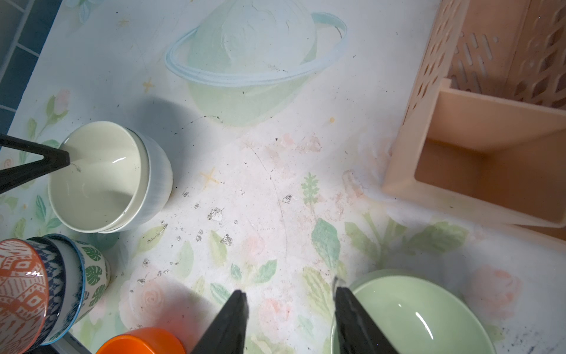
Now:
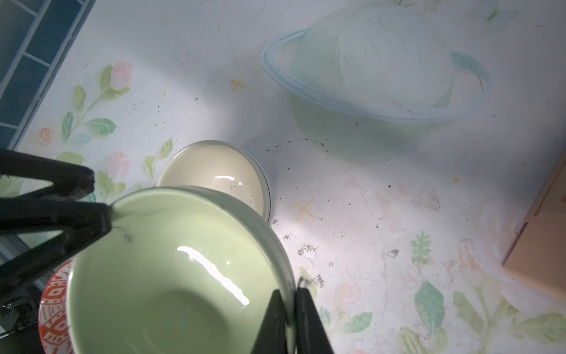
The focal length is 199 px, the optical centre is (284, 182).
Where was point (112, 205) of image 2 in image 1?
moved
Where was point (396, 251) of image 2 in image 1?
[290, 196]
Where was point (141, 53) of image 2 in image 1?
[75, 80]
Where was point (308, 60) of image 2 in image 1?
[200, 51]
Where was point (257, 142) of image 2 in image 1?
[167, 129]
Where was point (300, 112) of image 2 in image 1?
[198, 95]
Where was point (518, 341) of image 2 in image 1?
[411, 258]
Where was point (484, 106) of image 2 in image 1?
[345, 51]
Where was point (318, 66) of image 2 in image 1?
[208, 54]
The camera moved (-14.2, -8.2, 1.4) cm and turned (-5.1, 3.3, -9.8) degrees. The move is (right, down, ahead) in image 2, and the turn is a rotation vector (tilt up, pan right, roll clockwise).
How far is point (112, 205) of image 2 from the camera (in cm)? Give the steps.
Match in image 1: it moved, so can't triangulate
Estimated depth ≈ 9.2 cm
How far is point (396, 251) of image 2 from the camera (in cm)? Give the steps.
Match in image 1: (290, 196)
Lens distortion: small
With the camera's turn undone = (290, 196) rotated by (5.1, -3.3, 9.8) degrees = (278, 178)
Shift in x = 278 - 396 = -118 px
Pixels from centre = 278 - 284 = -6 px
Depth = (focal length * move right - pixels from centre * move ahead) / shift = (199 * (-14.2) - (-6) * 1.4) / (-118) = (-2825.8 - (-8.4)) / (-118) = -2817.4 / (-118) = 23.9 cm
